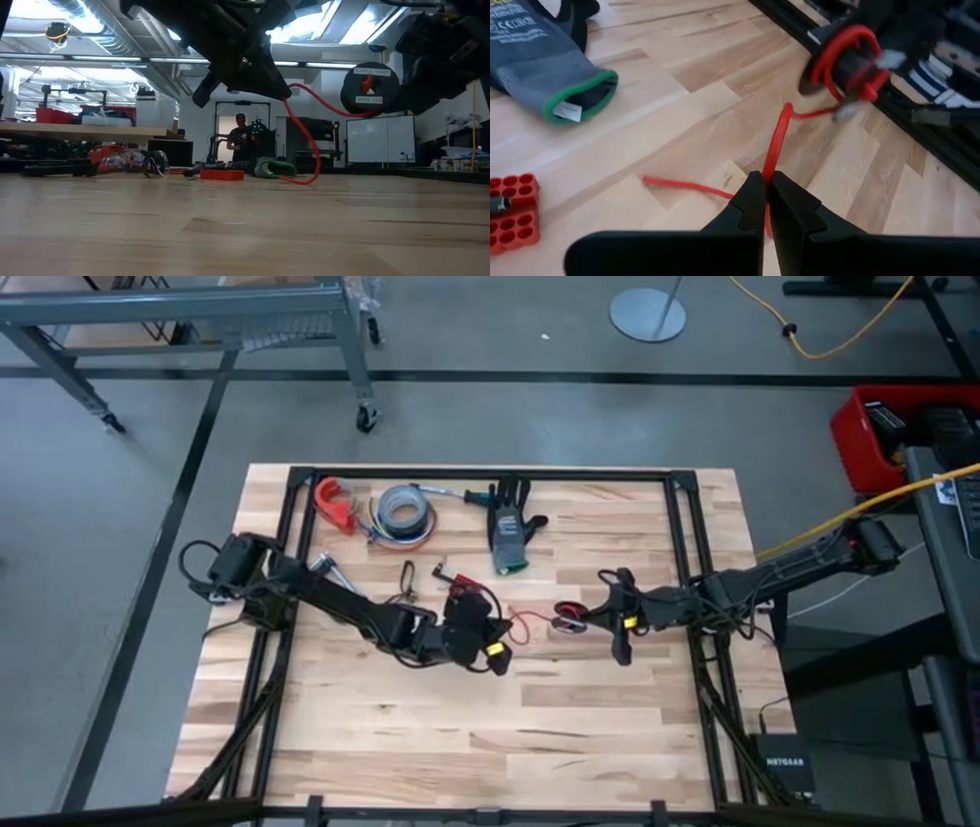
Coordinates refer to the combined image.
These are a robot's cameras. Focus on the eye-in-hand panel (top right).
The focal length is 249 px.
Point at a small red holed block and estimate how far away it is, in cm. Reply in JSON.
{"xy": [513, 211], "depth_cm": 15.3}
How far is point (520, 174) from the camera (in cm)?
17.8
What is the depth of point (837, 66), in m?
0.161
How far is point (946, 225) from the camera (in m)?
0.322
